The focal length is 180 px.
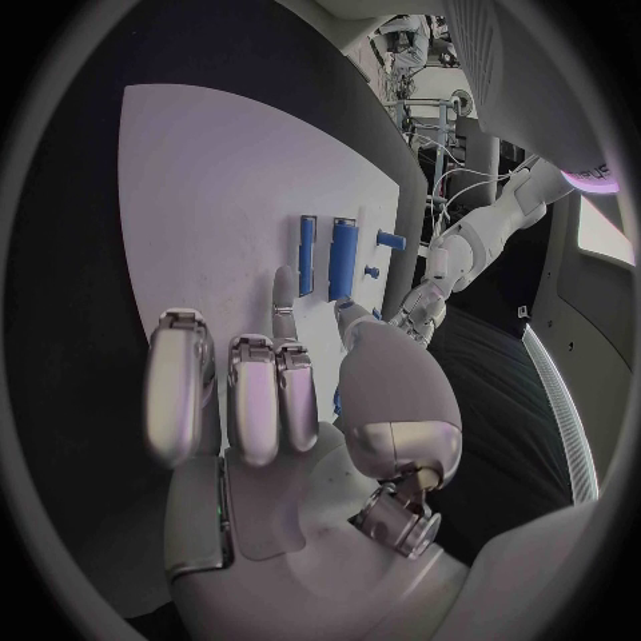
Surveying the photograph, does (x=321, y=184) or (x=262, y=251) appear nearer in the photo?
(x=262, y=251)

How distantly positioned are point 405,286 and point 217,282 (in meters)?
0.571

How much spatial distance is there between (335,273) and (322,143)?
101mm

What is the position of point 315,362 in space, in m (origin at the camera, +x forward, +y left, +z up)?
(0.222, -0.001, -0.043)

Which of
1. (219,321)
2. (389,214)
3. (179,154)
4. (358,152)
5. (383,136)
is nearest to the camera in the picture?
(179,154)

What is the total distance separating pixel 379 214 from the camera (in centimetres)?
25.3

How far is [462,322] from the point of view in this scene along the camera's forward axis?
1.932 m

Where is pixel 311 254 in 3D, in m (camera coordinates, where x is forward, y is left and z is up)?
(0.149, 0.003, 0.044)

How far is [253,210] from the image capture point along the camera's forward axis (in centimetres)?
10.9

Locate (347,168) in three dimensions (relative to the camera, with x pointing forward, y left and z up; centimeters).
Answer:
(17.2, -3.6, 13.4)

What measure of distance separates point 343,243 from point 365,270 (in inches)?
4.19

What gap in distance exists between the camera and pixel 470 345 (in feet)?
5.160

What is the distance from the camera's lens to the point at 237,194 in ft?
0.319

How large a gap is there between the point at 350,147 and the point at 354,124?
2.8cm

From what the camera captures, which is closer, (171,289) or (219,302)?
(171,289)

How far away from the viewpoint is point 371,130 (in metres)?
0.189

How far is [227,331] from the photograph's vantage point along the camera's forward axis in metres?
0.119

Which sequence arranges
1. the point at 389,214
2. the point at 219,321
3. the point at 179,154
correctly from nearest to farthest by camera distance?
the point at 179,154 → the point at 219,321 → the point at 389,214

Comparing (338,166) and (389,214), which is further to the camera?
(389,214)

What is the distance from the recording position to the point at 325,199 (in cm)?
15.8

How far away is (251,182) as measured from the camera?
4.01 inches

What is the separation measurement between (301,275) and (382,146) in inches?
9.04

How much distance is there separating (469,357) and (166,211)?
2.171m
